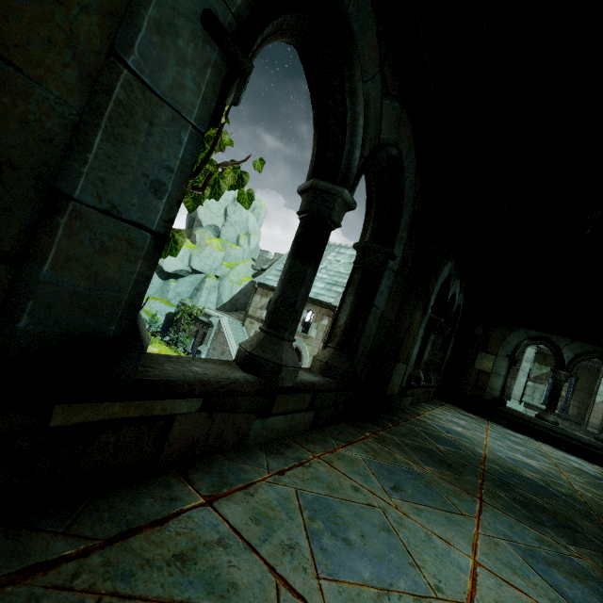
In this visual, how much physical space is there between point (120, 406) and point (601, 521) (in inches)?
149

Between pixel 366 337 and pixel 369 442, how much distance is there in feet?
2.79

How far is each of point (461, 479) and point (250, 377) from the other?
1.95 metres

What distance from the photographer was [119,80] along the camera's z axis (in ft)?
2.60

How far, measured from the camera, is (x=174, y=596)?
76 centimetres

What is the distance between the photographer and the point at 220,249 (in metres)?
31.0

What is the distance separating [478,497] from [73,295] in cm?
264

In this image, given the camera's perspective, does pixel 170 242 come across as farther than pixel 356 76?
No

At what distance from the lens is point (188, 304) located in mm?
26156

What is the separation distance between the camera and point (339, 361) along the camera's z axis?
2.48 meters

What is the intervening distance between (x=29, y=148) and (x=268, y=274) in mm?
26417

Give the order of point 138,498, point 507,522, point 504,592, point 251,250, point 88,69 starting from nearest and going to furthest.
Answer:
1. point 88,69
2. point 138,498
3. point 504,592
4. point 507,522
5. point 251,250

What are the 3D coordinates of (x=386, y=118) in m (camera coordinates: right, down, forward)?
(0.55, -1.19, 1.96)

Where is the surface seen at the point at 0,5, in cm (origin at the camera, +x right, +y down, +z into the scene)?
(-61, -60, 61)

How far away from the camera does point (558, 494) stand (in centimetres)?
288

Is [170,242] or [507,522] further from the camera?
[507,522]

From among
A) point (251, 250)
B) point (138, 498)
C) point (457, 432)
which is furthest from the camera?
point (251, 250)

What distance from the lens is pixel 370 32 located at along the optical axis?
62.9 inches

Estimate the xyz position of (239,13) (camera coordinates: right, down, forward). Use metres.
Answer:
(-0.21, -0.96, 1.00)

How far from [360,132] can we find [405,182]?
0.91 meters

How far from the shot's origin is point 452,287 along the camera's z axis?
5.30m

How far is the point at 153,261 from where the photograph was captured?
0.98m

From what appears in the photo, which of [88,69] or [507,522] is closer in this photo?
[88,69]
